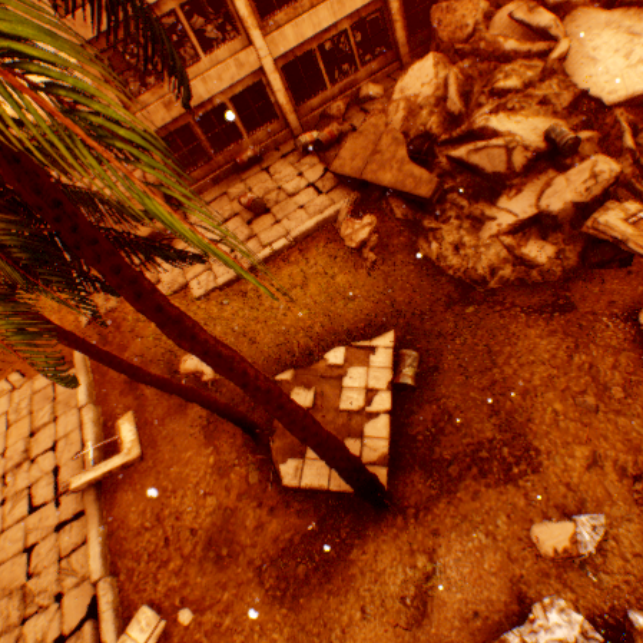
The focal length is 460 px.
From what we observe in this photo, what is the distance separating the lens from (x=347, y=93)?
55.8ft

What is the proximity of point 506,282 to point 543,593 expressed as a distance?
6.51 m

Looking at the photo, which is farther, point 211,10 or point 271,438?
point 211,10

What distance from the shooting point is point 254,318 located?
478 inches

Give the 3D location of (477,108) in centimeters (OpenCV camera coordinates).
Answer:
(439, -603, 1261)

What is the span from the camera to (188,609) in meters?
9.13

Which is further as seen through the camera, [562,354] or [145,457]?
[145,457]

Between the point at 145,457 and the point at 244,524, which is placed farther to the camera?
the point at 145,457

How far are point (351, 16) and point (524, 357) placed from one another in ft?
43.1

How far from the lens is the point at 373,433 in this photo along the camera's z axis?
9.51 meters

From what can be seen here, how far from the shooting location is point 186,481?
1083 cm

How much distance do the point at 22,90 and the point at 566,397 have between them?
9368 mm

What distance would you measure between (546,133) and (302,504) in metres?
10.8

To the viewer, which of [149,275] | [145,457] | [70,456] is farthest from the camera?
[149,275]

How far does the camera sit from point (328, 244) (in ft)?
43.1

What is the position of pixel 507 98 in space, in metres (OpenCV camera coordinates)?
(5.04, -6.07, 12.11)

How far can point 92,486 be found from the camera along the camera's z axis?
11.6 meters

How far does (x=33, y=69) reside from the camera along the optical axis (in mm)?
1967

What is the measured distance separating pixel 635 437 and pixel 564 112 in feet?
30.8

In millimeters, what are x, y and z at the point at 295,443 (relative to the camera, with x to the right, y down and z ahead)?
(-536, 2510, 9678)

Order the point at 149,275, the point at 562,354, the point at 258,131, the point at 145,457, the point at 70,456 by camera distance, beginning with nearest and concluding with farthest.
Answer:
the point at 562,354 < the point at 145,457 < the point at 70,456 < the point at 149,275 < the point at 258,131

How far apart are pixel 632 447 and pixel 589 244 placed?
4.70 meters

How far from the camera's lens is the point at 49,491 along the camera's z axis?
12165mm
